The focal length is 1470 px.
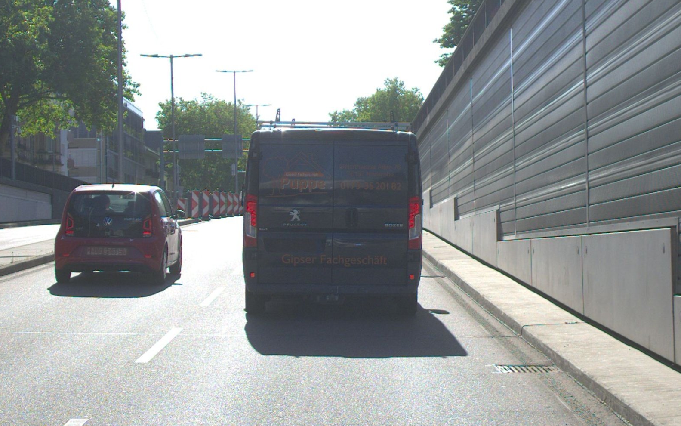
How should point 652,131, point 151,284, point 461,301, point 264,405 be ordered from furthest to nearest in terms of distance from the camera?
point 151,284
point 461,301
point 652,131
point 264,405

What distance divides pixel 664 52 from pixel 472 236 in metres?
17.8

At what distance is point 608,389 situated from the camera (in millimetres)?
10623

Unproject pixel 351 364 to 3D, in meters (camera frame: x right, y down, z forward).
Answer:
(0.10, 1.32, 12.93)

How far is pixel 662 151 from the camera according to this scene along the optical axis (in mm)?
11834

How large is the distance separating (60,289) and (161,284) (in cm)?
169

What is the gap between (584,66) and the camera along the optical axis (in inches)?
615

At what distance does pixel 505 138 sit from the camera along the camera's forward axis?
23627mm

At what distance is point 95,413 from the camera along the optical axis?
391 inches

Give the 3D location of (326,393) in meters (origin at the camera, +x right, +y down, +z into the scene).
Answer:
(-0.10, 1.34, 11.01)

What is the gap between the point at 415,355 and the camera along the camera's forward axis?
44.2 ft

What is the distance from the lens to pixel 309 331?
15.5 metres

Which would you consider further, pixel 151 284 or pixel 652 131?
pixel 151 284

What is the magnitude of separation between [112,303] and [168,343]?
4.59 metres

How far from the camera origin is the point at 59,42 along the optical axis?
244 feet

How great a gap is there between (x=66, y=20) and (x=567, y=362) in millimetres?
67862

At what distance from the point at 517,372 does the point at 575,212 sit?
4416 mm

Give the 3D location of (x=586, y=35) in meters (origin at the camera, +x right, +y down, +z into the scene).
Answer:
(2.60, -1.87, 15.58)

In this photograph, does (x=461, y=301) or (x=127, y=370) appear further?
(x=461, y=301)

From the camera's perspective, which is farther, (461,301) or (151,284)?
(151,284)

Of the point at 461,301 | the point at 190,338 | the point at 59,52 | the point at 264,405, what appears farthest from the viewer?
the point at 59,52

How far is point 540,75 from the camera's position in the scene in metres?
19.3

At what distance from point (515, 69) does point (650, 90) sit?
996cm
